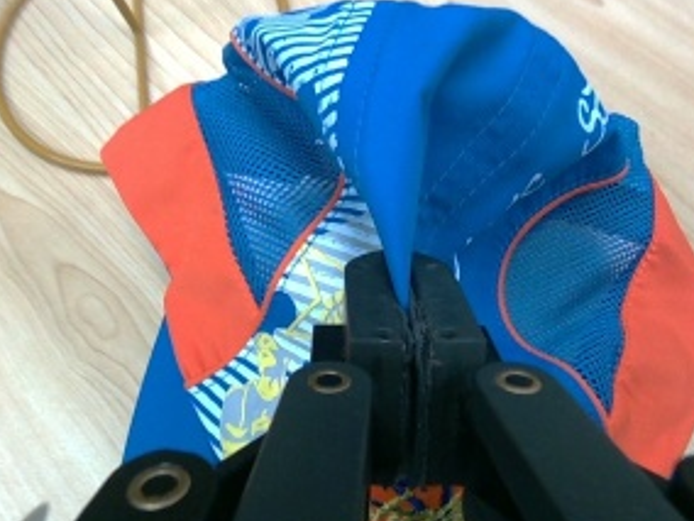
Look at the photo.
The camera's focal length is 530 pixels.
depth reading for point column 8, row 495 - 21 centimetres
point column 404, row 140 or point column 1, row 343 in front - Point column 404, row 140
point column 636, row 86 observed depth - 25 centimetres
